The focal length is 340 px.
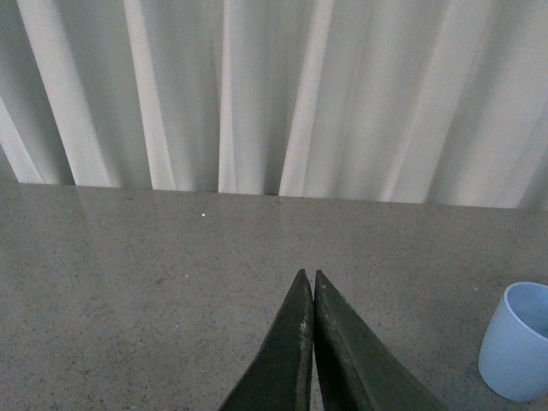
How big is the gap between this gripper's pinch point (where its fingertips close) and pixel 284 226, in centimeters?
48.2

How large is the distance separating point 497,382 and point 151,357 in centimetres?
35.4

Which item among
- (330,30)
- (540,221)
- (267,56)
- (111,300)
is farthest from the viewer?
(540,221)

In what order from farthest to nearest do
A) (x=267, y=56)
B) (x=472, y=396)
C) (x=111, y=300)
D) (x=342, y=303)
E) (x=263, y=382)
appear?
(x=267, y=56)
(x=111, y=300)
(x=472, y=396)
(x=342, y=303)
(x=263, y=382)

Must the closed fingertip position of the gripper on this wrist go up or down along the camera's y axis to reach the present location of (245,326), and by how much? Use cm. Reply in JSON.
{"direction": "down", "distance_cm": 11.6}

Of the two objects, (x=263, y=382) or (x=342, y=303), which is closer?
(x=263, y=382)

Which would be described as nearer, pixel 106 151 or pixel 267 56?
pixel 267 56

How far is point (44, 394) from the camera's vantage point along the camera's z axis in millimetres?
329

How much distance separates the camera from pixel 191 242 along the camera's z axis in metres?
0.54

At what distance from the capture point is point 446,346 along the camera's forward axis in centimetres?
38.8

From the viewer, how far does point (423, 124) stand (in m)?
0.57

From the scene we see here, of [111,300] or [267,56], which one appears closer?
[111,300]

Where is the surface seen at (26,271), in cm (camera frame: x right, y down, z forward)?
(-34.5, 8.5, 47.4)

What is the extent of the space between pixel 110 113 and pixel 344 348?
2.103 feet

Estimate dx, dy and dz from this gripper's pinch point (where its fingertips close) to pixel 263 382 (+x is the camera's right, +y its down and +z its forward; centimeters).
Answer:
(-1.1, 0.9, -4.2)

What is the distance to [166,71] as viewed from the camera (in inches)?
20.86

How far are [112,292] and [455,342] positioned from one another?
1.397 ft

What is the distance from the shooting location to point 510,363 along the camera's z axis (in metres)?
0.32

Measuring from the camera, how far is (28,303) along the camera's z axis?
1.387 ft

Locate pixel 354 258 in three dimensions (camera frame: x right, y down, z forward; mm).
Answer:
(122, 72, 517)

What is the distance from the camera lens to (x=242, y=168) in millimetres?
630

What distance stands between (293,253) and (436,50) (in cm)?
37.2

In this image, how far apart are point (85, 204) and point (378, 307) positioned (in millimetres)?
541

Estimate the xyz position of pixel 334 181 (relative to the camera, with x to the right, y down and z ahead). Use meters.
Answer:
(0.116, -0.055, 0.655)

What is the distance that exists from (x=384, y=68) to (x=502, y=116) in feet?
0.71

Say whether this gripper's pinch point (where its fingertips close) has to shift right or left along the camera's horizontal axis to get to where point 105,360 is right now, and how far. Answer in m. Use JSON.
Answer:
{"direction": "left", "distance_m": 0.188}

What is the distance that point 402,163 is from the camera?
24.14 inches
